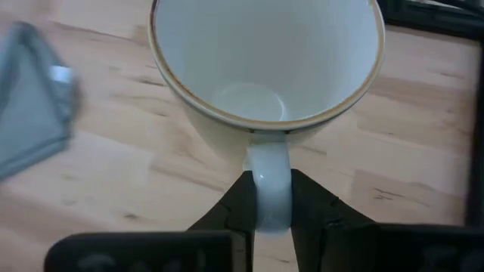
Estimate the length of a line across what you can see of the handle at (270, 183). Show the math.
Physical span ≈ 1.3 cm
Edge pixels: (255, 186), (290, 181)
Span in pixels = √((290 - 255)² + (186 - 181)²) = 35 px
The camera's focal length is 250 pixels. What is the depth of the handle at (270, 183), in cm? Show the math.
Depth = focal length · physical span / span in pixels = 250 · 1.3 / 35 = 9.3 cm
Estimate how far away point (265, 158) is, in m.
0.09
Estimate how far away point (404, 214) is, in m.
0.24
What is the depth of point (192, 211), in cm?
26.2
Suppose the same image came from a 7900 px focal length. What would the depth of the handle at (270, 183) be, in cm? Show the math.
Depth = focal length · physical span / span in pixels = 7900 · 1.3 / 35 = 293.4 cm
